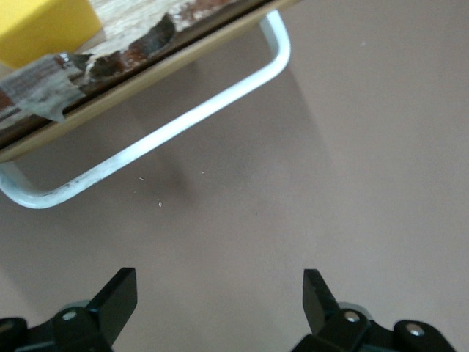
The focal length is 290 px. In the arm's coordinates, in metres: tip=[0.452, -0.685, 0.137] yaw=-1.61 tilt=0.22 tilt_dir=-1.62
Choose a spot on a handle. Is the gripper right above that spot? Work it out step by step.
Handle: pixel (146, 140)
Spot straight below the gripper: (197, 226)
Error right in the image ≈ -0.035 m
Error up in the image ≈ 0.085 m
Image right, in the arm's axes = (cos(yaw), sin(yaw)) = (cos(-1.61), sin(-1.61)) = (-0.039, -0.999)
Image up, in the arm's axes = (-sin(yaw), cos(yaw)) = (0.999, -0.039)
Move = error right × image right + error up × image up = -0.035 × (-0.039, -0.999) + 0.085 × (0.999, -0.039) = (0.086, 0.032) m
New position = tip + move = (0.452, -0.685) + (0.086, 0.032) = (0.538, -0.653) m
Length of the move = √(0.086² + 0.032²) = 0.092 m
Lined up (within 0.02 m)? 0.092 ≥ 0.02, so no
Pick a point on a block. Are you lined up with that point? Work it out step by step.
Block: pixel (45, 26)
Spot straight below the gripper: (197, 226)
Error right in the image ≈ -0.076 m
Error up in the image ≈ 0.135 m
Image right, in the arm's axes = (cos(yaw), sin(yaw)) = (cos(-1.61), sin(-1.61)) = (-0.039, -0.999)
Image up, in the arm's axes = (-sin(yaw), cos(yaw)) = (0.999, -0.039)
Move = error right × image right + error up × image up = -0.076 × (-0.039, -0.999) + 0.135 × (0.999, -0.039) = (0.138, 0.071) m
New position = tip + move = (0.452, -0.685) + (0.138, 0.071) = (0.590, -0.614) m
Length of the move = √(0.138² + 0.071²) = 0.155 m
Lined up (within 0.02 m)? 0.155 ≥ 0.02, so no
